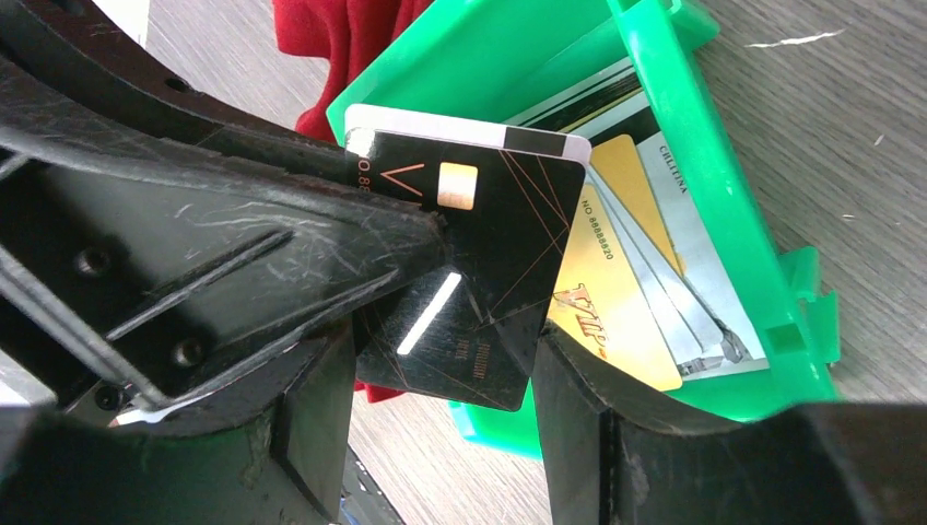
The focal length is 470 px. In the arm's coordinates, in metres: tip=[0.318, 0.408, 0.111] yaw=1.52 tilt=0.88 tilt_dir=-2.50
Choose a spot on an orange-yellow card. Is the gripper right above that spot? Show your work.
Orange-yellow card: pixel (600, 308)
Spot straight below the gripper: (448, 325)
Offset right in the image ~ 0.023 m
Offset up in the image ~ -0.008 m (measured parallel to the ground, though from here the point appears above the landing spot)
Image right, in the arm's axes = (cos(yaw), sin(yaw)) = (cos(1.52), sin(1.52)) = (0.051, 0.999)
Image up, in the arm's axes = (-sin(yaw), cos(yaw)) = (-0.999, 0.051)
Move = offset right * image right + offset up * image up = 0.023 * (0.051, 0.999) + (-0.008) * (-0.999, 0.051) = (0.009, 0.023) m
Goal = tip + move = (0.318, 0.408) + (0.009, 0.023) = (0.327, 0.431) m
Length of the move = sqrt(0.009**2 + 0.023**2) = 0.025 m
Lined up (within 0.02 m)? 0.025 >= 0.02, so no
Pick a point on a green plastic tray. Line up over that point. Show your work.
Green plastic tray: pixel (488, 55)
Spot straight below the gripper: (448, 325)
Offset right in the image ~ -0.014 m (measured parallel to the ground, though from here the point appears right of the landing spot)
Offset up in the image ~ 0.087 m
Image right, in the arm's axes = (cos(yaw), sin(yaw)) = (cos(1.52), sin(1.52)) = (0.051, 0.999)
Image up, in the arm's axes = (-sin(yaw), cos(yaw)) = (-0.999, 0.051)
Move = offset right * image right + offset up * image up = -0.014 * (0.051, 0.999) + 0.087 * (-0.999, 0.051) = (-0.088, -0.010) m
Goal = tip + move = (0.318, 0.408) + (-0.088, -0.010) = (0.230, 0.398) m
Length of the move = sqrt((-0.088)**2 + (-0.010)**2) = 0.089 m
Lined up already (within 0.02 m)? 0.089 >= 0.02, so no
